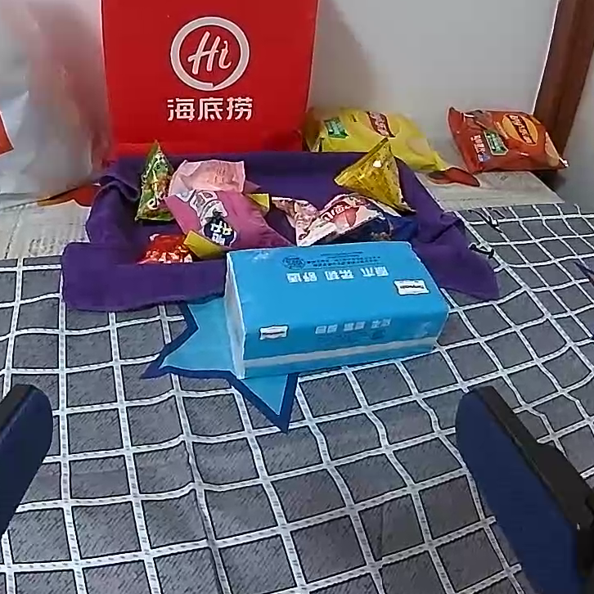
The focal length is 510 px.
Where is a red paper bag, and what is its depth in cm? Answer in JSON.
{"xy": [210, 29], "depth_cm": 49.2}
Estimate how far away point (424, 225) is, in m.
0.49
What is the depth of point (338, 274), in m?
0.37
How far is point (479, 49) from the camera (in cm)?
67.6
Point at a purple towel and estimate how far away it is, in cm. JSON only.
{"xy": [101, 272], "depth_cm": 39.4}
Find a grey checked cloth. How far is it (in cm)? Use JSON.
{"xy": [196, 572], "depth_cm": 23.5}
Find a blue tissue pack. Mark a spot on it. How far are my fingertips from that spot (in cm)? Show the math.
Where the fingertips would meet: at (253, 380), depth: about 13.1 cm
Blue tissue pack: at (319, 306), depth: about 34.5 cm
Ahead = object depth - fingertip depth = 34.5 - 13.1 = 21.4 cm
Right of the fingertips: about 4.5 cm
Down from the fingertips: about 0.4 cm
Total distance = sqrt(ahead^2 + right^2 + down^2) = sqrt(21.4^2 + 4.5^2 + 0.4^2) = 21.9 cm
